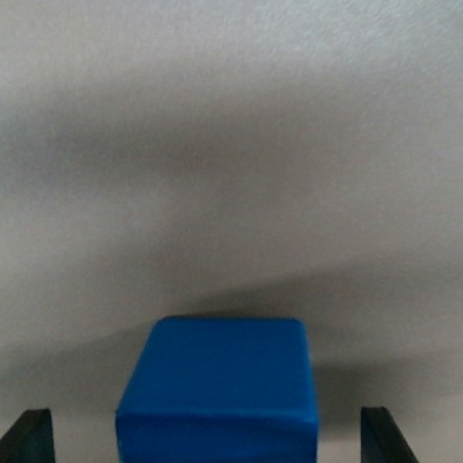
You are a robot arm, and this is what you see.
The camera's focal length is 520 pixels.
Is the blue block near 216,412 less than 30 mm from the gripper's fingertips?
no
